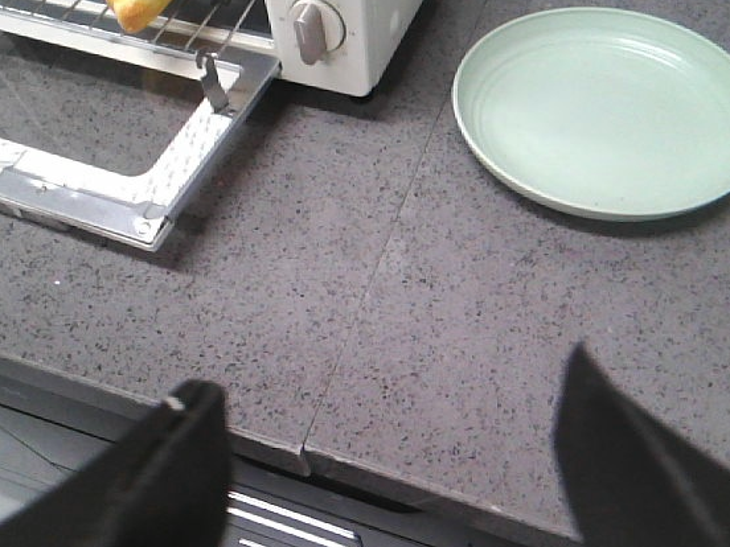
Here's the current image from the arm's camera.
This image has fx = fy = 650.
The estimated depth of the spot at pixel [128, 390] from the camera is 35.0 centimetres.
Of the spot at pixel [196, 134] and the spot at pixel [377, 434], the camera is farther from the spot at pixel [196, 134].
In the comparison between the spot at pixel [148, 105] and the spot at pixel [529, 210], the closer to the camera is the spot at pixel [529, 210].
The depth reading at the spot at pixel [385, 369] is 34.9 centimetres.
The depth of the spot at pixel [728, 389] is 33.3 centimetres.
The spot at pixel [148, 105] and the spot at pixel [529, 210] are 28.1 centimetres apart.
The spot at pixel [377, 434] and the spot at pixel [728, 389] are 17.9 centimetres apart.
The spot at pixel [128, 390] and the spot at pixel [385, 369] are 13.6 centimetres apart.
